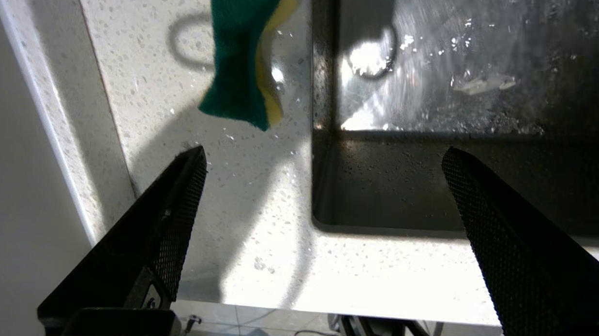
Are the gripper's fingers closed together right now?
No, the two fingers are wide apart.

how far behind the sponge near [238, 56], depth-wise, is pixel [225, 163]? Use cm. Answer in JSON.
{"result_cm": 5.9}

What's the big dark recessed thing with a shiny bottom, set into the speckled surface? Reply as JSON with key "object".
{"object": "sink"}

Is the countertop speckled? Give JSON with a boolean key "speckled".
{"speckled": true}

